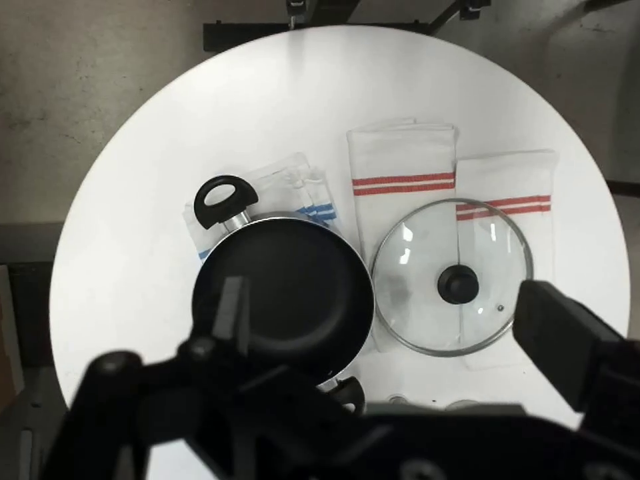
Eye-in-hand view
Not the pixel distance, the real one: how far is the surface at (x=124, y=63) from the worktop at (x=147, y=201)? No need to be exact. Answer in a sentence.
I get 88 centimeters.
Give me the depth of the surface at (x=9, y=359). No need to be exact. Tell me briefly.
Approximately 103 centimeters.
What's the distance to the uncovered pot at (x=294, y=287) from the camera position? No need to be exact. Tell me briefly.
Around 75 centimeters.
In terms of depth, which comes first from the camera: the worktop at (x=147, y=201) or the surface at (x=332, y=405)? Answer in a sentence.
The surface at (x=332, y=405) is closest.
Find the depth of the surface at (x=475, y=70). No need to be exact. Tell me briefly.
Depth: 72 centimeters.
How far do you reckon the uncovered pot at (x=294, y=287) is from the surface at (x=9, y=359)? No need to be exact. Answer in a sentence.
I'd say 73 centimeters.
